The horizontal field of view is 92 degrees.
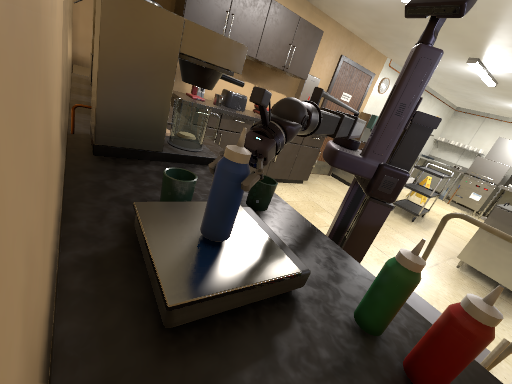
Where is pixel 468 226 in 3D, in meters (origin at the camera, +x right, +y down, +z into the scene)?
(4.380, 0.711, 5.099)

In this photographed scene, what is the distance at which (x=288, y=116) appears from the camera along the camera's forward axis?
464mm

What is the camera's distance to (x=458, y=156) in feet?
23.019

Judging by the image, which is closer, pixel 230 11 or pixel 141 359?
pixel 141 359

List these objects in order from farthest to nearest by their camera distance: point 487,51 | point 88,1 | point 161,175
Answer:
point 487,51, point 88,1, point 161,175

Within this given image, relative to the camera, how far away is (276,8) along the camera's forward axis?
279.3cm

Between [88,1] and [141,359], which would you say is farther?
[88,1]

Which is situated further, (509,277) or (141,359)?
(509,277)

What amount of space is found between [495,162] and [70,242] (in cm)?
812.5

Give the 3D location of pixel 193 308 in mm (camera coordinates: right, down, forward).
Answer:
(-84, 156, 331)

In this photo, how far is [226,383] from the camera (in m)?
0.301

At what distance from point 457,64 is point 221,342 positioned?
5.105 metres

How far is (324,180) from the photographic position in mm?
4910

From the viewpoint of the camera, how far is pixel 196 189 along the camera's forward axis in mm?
752

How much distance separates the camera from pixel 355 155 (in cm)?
116.2

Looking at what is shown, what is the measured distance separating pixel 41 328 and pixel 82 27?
299.7 cm

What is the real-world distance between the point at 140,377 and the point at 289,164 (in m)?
3.573

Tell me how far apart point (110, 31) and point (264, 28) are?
268.2 centimetres

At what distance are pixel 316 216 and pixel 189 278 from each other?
296.0cm

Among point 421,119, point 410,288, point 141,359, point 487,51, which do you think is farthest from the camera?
point 487,51

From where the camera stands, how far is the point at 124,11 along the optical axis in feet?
2.055

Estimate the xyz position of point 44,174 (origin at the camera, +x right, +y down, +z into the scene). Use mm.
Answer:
(-199, -16, 233)

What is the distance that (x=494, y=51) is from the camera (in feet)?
9.646
